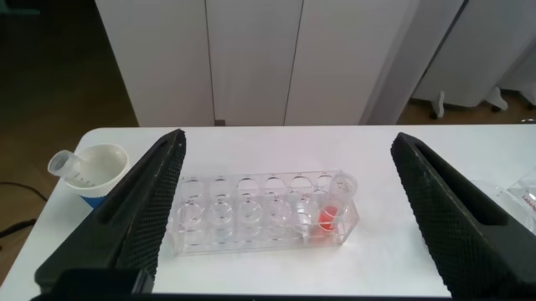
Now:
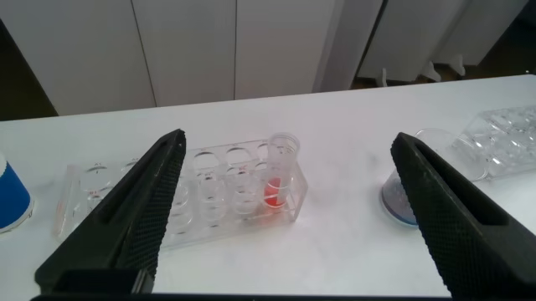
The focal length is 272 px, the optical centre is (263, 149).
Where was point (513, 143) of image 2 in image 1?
out of view
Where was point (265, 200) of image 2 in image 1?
[321, 224]
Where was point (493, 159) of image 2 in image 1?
out of view
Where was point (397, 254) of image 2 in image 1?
[433, 289]
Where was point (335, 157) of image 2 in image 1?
[384, 190]
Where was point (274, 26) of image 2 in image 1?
[333, 47]
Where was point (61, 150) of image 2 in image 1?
hidden
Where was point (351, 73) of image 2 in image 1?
[406, 95]
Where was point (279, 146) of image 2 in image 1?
[339, 183]
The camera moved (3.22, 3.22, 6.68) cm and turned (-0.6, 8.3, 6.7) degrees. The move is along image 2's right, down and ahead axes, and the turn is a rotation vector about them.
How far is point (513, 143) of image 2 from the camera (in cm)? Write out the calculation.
Match in image 1: out of view, so can't triangulate
Depth ≈ 38.2 cm
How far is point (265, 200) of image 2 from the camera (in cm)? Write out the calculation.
Match in image 1: (321, 224)
Lens distortion: small
With the camera's turn undone = (321, 224) rotated by (0.6, -8.3, -6.7) degrees = (289, 215)
Disparity in x = 289 − 265 = 24 px
Pixels from centre = 289 − 263 = 26 px
Depth = (focal length × move right − pixels from centre × move ahead) ÷ disparity = (272 × 3.22 − 26 × 6.68) ÷ 24 = (875.84 − 173.68) ÷ 24 = 702.16 ÷ 24 = 29.3 cm
